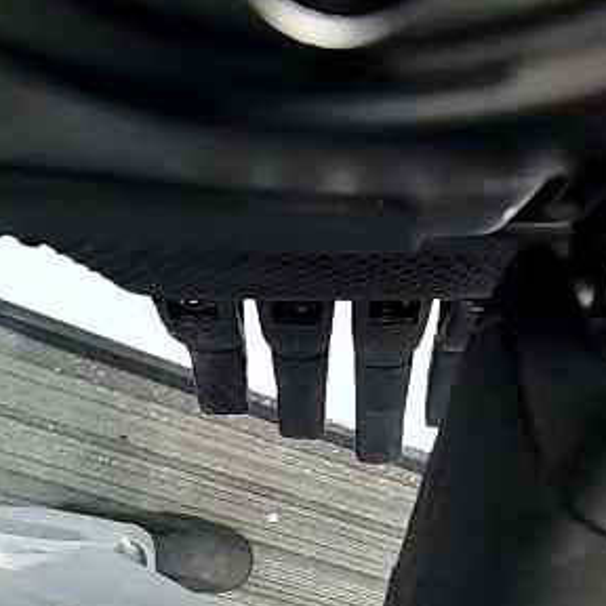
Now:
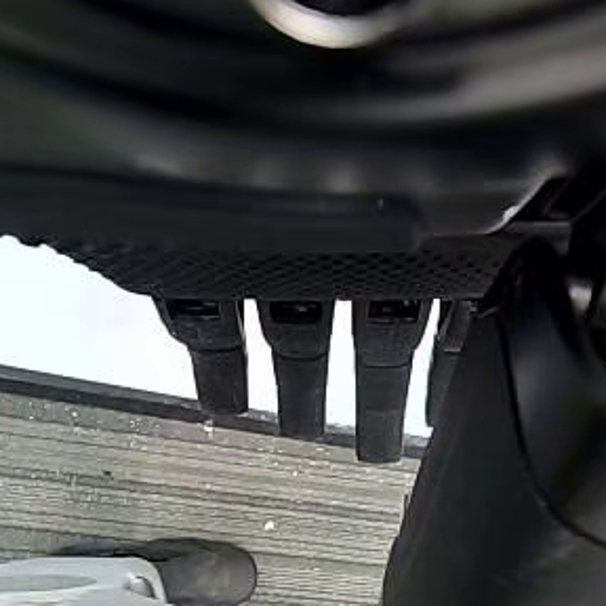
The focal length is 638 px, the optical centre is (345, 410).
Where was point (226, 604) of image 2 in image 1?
[217, 588]
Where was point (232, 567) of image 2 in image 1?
[229, 552]
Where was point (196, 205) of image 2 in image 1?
on the gripper
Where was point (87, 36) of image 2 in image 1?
on the gripper
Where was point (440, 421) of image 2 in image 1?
on the gripper
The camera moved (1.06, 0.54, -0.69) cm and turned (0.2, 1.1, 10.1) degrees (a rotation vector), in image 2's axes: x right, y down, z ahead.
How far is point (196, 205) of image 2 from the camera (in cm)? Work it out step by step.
Match in image 1: it moves with the camera, so can't triangulate
Depth ≈ 6.1 cm
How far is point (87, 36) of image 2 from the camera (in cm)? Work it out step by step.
Match in image 1: it moves with the camera, so can't triangulate
Depth ≈ 4.7 cm
